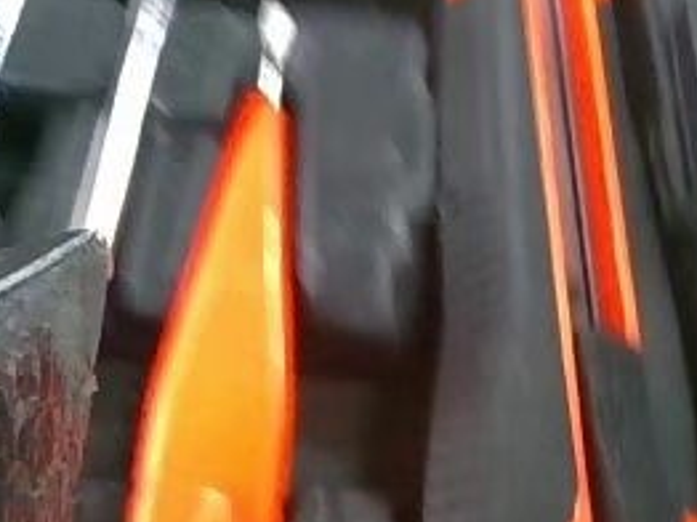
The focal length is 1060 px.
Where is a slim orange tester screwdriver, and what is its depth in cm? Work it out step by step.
Pixel: (195, 470)
Edges: (141, 419), (293, 442)
Size in the image = sqrt((293 - 141)^2 + (442 - 419)^2) = 154 px
Actual size ≈ 1.9 cm
Depth = focal length * actual size / size in the image = 1060 * 1.9 / 154 = 13.1 cm
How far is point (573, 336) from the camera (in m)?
0.134
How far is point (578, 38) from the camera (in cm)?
16.4
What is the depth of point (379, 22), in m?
0.160
